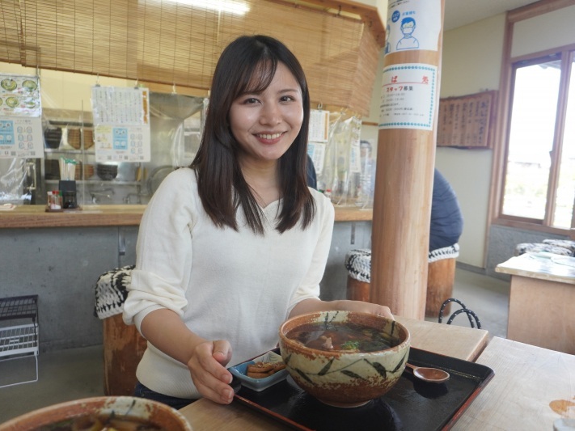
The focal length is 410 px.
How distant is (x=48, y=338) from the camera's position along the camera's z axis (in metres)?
3.05

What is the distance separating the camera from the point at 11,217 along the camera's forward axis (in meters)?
2.60

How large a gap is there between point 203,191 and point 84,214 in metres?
2.11

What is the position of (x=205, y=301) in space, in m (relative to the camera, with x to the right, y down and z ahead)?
(-0.21, 0.22, 1.06)

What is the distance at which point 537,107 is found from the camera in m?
5.53

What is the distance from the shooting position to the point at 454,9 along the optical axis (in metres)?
5.73

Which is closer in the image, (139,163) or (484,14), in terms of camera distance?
(139,163)

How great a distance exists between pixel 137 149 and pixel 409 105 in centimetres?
251

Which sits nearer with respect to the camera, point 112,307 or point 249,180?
point 249,180

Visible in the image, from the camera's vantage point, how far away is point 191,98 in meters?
4.55

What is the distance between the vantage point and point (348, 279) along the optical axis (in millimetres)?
3734

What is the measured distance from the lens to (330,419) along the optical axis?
2.18 feet

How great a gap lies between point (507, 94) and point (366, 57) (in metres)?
2.76

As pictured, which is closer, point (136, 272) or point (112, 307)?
point (136, 272)

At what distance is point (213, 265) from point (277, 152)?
33 cm

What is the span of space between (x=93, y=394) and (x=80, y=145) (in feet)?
10.3

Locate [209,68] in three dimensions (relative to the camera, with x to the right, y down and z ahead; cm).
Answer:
(-68, -127, 354)

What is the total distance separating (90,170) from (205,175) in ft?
13.5

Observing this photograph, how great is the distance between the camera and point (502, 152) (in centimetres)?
591

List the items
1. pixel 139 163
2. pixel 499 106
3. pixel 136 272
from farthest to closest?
pixel 499 106, pixel 139 163, pixel 136 272

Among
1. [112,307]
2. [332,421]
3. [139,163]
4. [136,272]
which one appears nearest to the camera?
[332,421]

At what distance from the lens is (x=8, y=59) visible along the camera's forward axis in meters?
2.93

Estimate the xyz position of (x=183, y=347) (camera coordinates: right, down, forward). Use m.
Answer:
(-0.21, 0.27, 0.84)
